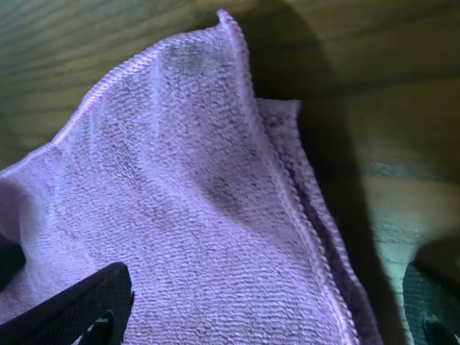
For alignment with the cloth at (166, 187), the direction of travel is left.
